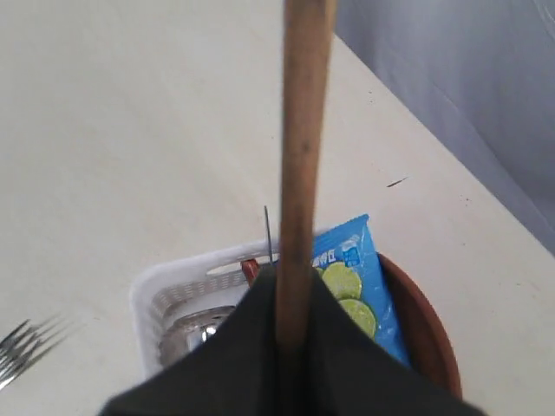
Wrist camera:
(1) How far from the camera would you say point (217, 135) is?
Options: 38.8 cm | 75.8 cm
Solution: 38.8 cm
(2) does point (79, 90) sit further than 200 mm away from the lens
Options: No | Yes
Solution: Yes
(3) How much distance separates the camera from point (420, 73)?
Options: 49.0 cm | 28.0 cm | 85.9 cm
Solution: 85.9 cm
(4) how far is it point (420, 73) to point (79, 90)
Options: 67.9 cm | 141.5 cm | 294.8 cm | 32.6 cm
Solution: 67.9 cm
